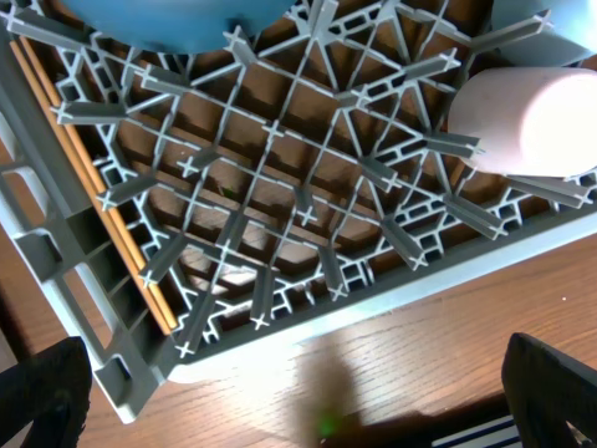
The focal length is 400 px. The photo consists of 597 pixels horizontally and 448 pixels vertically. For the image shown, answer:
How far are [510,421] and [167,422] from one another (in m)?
0.33

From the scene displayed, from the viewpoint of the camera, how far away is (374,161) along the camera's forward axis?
301 mm

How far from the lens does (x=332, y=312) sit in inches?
12.92

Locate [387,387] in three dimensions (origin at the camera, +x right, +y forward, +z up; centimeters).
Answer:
(8.4, 38.0, -15.4)

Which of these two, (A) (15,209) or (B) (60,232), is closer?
(A) (15,209)

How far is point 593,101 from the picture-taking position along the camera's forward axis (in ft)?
0.69

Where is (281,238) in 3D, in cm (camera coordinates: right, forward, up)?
(-1.3, 32.6, -1.1)

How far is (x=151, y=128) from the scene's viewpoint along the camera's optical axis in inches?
11.72

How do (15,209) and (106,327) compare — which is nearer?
(15,209)

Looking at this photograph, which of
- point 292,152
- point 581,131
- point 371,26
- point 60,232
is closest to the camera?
point 581,131

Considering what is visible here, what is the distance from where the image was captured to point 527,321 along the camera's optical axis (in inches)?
14.50

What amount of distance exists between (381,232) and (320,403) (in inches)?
6.98

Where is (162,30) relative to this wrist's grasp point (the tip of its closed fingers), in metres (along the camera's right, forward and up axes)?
(-0.077, 0.132, 0.144)

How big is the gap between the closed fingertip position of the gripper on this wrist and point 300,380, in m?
0.30

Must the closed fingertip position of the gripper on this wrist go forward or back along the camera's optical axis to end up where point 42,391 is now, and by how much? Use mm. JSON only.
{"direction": "back", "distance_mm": 18}

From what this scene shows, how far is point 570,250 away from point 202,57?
34.7cm

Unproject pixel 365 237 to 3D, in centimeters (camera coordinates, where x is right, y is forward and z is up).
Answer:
(5.5, 33.6, -1.1)

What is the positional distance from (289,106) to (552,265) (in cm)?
27.0

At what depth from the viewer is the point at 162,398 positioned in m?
0.38

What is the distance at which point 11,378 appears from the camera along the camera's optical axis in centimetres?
7.2

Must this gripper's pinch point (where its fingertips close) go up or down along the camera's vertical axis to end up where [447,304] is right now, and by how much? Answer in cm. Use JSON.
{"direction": "down", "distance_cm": 3.7}

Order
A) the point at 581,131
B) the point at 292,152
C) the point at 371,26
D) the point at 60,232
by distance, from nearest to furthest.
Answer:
1. the point at 581,131
2. the point at 60,232
3. the point at 371,26
4. the point at 292,152

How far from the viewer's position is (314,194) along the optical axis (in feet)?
1.07

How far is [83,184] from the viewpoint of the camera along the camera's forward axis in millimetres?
299

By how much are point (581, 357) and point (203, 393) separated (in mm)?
359

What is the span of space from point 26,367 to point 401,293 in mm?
285
